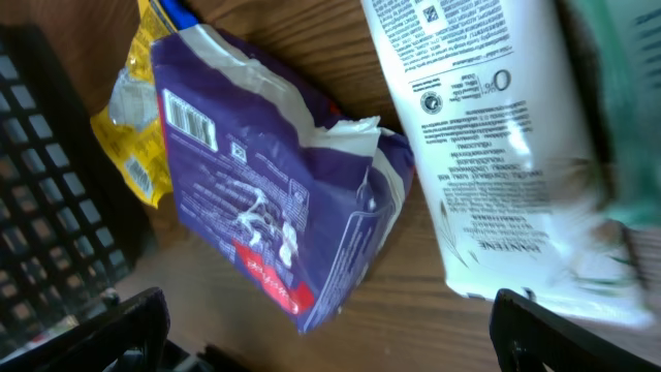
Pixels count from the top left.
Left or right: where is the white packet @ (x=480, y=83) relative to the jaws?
right

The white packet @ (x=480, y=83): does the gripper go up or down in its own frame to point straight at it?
up

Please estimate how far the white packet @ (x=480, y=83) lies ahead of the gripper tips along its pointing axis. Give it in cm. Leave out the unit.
3.8

